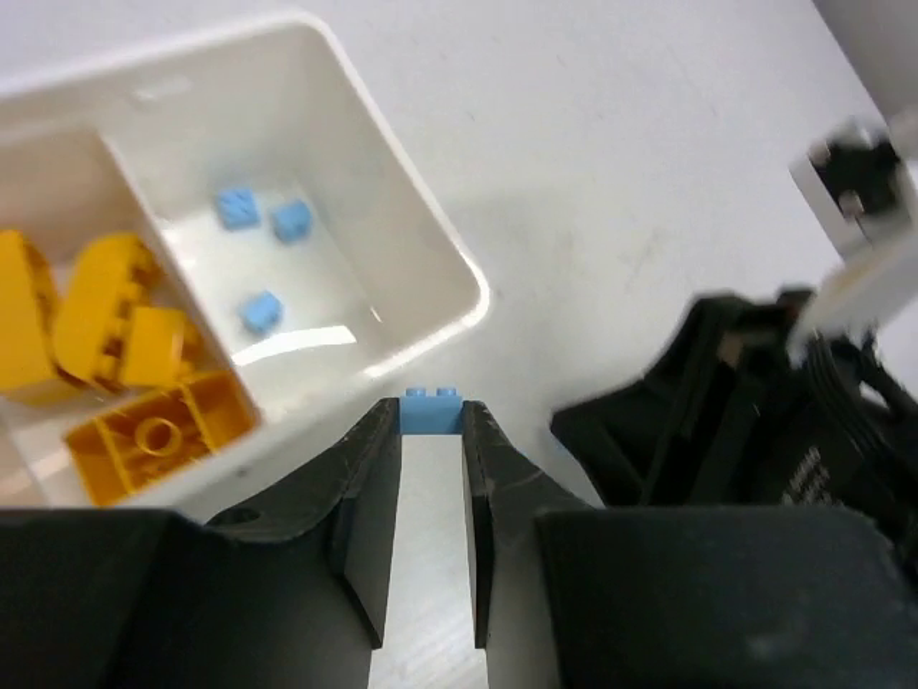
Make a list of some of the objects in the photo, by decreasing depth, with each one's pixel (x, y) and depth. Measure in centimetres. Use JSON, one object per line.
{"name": "white plastic bin", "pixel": [278, 205], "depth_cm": 28.5}
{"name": "yellow toy brick", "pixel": [111, 277], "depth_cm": 22.1}
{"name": "yellow toy brick", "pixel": [161, 345], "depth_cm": 22.0}
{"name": "yellow toy brick", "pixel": [29, 375], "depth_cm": 20.4}
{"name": "yellow toy brick", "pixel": [122, 451], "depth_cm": 20.0}

